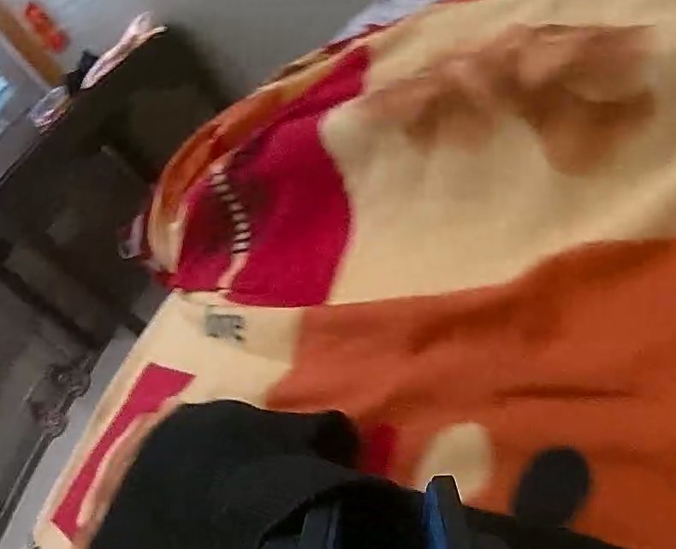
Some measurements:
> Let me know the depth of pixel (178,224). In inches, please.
about 24 in
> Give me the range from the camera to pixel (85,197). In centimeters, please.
about 218 cm
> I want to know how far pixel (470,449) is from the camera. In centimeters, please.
about 18 cm
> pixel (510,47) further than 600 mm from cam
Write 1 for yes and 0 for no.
0
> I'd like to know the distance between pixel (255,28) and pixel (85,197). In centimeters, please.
about 116 cm
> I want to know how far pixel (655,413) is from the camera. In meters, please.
about 0.15 m
